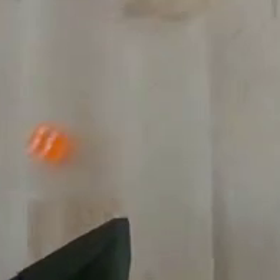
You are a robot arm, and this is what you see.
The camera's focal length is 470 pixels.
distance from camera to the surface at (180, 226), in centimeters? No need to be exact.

Looks like 22 centimeters.

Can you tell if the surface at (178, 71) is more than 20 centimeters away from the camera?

Yes

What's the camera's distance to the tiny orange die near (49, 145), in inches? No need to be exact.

It's 9 inches away.

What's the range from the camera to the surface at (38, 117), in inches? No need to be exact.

Approximately 10 inches.

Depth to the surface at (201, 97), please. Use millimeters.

It's roughly 231 millimeters from the lens.

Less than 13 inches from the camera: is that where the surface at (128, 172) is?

Yes

